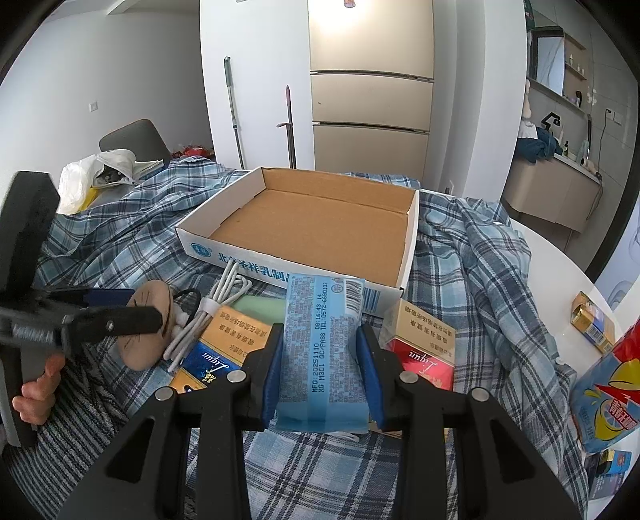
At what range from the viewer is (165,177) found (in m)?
0.398

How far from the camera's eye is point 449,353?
5.72 inches

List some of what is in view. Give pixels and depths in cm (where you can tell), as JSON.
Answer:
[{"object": "red-blue bag", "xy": [608, 400]}, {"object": "shallow white cardboard box", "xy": [224, 251], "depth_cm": 21.3}, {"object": "small gold box", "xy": [591, 324]}, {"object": "yellow-blue carton", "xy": [224, 352], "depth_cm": 14.8}, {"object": "light blue printed soft packet", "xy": [320, 343], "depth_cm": 10.1}, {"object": "coiled white cable", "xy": [209, 305]}]

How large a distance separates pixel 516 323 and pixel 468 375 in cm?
6.0

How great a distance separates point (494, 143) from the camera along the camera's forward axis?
33.53 inches

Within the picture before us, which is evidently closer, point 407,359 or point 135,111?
point 407,359

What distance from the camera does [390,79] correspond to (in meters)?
0.758

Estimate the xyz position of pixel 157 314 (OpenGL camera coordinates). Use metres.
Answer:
(-0.106, -0.031, -0.134)

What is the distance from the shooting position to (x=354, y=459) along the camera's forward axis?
11.7 cm

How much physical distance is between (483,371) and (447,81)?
5.337 ft

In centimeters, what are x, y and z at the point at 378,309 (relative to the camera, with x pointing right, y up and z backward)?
(4.8, -3.5, -19.3)

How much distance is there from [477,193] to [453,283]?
1172 mm

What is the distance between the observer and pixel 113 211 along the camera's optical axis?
1.008 feet

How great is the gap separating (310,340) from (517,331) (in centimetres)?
16.4

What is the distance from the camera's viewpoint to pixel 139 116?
177.1 cm

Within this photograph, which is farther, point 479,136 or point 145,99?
point 145,99

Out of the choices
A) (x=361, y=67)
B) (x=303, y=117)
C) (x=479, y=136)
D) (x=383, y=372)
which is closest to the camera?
(x=383, y=372)

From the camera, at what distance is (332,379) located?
9.1 centimetres
